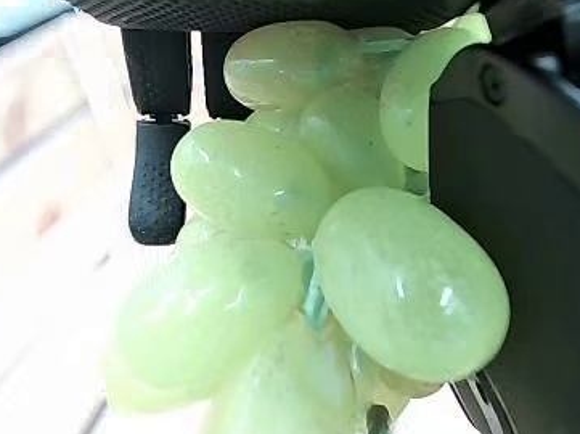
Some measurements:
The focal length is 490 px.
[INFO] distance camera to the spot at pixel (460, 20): 81 mm
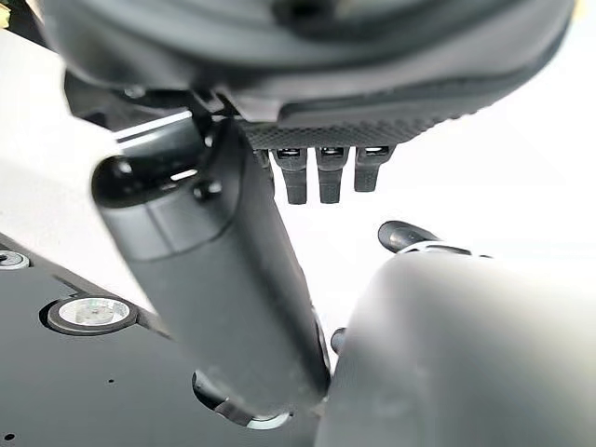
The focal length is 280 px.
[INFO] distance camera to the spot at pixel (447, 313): 103 mm
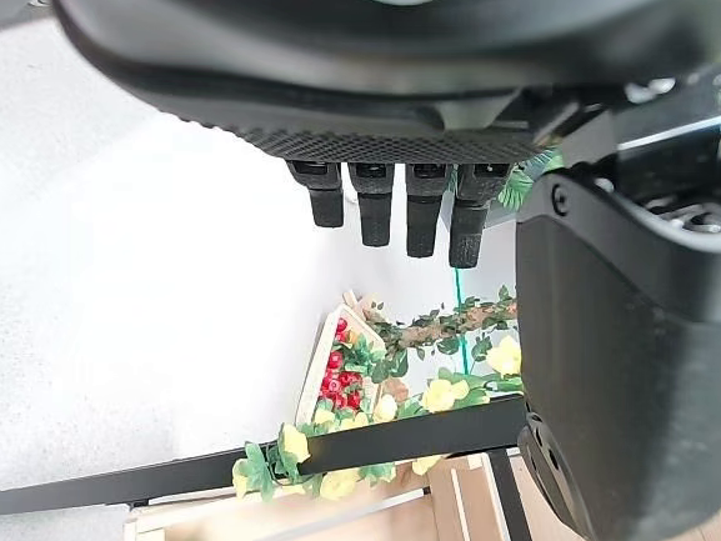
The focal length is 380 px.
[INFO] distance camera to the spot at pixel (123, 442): 691 mm
